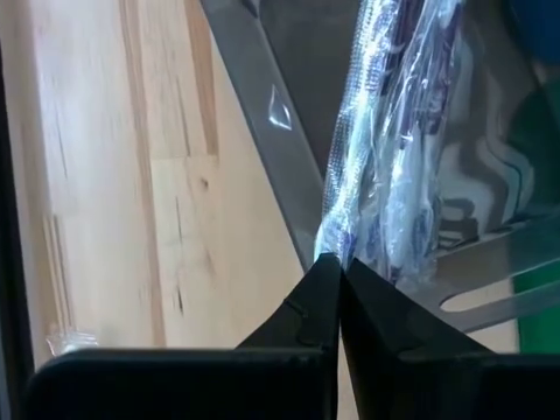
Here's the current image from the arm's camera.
The estimated depth of the point at column 242, row 186 from the camera is 22.1 centimetres.
The point at column 546, row 210 appears at a camera distance of 18.4 centimetres.
Looking through the camera, the point at column 202, row 70 is about 22.3 centimetres away.
Measured from the camera, the point at column 468, row 398 is 3.8 centimetres away.
The point at column 8, row 63 and the point at column 438, row 203 differ in depth, and the closer of them is the point at column 438, row 203.
The depth of the point at column 476, row 44 is 18.6 centimetres.
